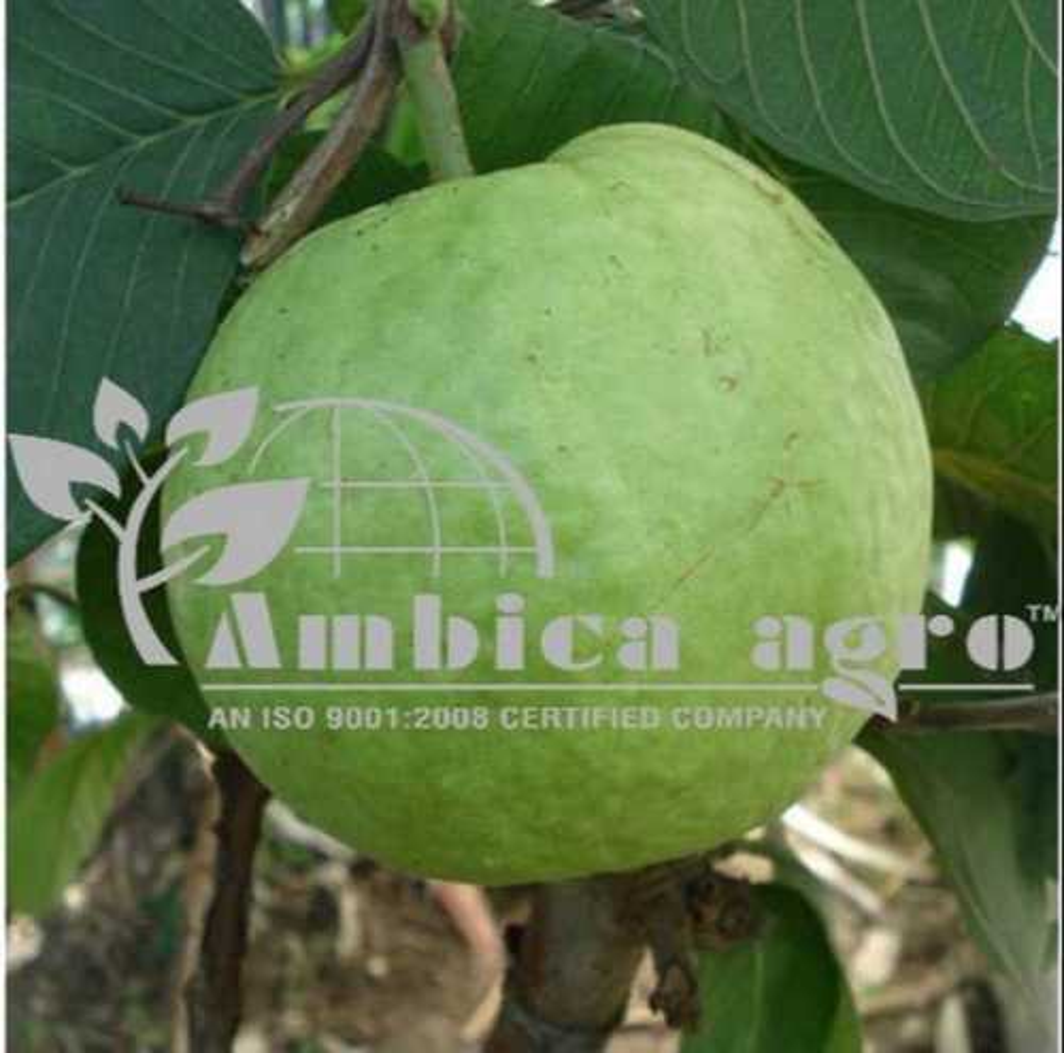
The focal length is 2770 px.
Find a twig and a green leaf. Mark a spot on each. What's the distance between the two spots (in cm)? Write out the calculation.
Twig: pixel (267, 143), depth ≈ 37.5 cm
Green leaf: pixel (982, 841), depth ≈ 46.6 cm
Difference across the image ≈ 15.3 cm
Depth difference = 46.6 − 37.5 = 9.1 cm
Straight-line distance = √(difference across the image² + depth difference²) = √(15.3² + 9.1²) = 17.8 cm
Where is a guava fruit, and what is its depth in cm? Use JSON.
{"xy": [630, 471], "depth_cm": 31.9}
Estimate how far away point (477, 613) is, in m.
0.322
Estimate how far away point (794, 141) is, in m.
0.373
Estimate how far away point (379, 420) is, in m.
0.323
